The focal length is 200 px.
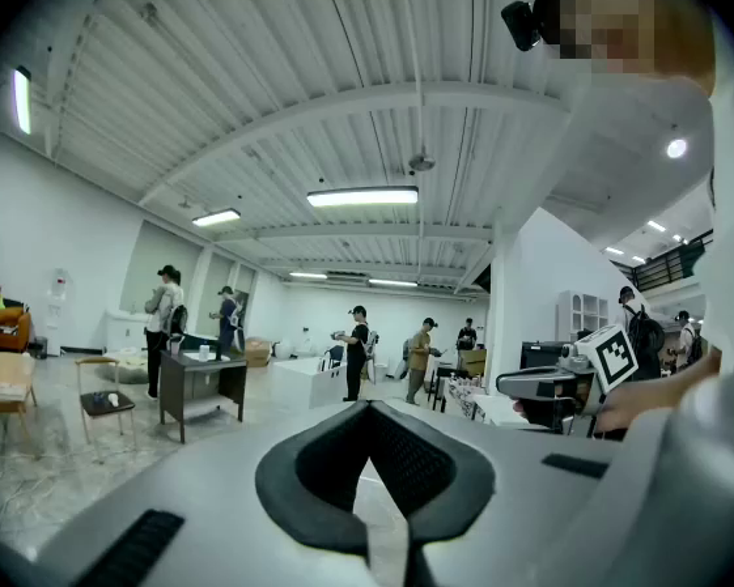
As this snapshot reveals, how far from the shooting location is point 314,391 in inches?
102.39

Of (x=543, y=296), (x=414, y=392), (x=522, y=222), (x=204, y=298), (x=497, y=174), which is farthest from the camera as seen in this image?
(x=204, y=298)

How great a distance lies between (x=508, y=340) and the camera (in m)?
1.826

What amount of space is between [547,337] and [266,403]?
4.418 metres

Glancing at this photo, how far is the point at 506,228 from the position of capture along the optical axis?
6.934 feet

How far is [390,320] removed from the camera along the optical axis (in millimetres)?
5235

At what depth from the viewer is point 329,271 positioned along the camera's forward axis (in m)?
5.398

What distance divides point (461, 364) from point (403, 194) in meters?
2.759

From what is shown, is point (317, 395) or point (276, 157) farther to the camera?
point (317, 395)

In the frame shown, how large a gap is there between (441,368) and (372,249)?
265.5 cm

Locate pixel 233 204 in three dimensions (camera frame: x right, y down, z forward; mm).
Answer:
(-2224, -1520, 2819)

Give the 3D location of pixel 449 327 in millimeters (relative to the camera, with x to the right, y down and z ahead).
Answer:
(2175, 885, 4944)

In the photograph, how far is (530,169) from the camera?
1442mm

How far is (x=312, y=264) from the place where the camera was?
520.9cm

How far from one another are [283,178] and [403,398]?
4.308 m

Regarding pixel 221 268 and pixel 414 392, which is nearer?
pixel 414 392

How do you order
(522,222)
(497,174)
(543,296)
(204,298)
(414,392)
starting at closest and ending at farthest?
(497,174) → (522,222) → (543,296) → (414,392) → (204,298)

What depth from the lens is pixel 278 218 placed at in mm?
3274

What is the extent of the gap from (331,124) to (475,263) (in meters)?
3.076

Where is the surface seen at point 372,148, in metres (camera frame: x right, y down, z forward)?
(0.051, -1.401, 1.682)

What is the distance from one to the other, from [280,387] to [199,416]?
1205 mm

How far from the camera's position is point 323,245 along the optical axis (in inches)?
165.24

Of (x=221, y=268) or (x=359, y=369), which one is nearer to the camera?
(x=359, y=369)
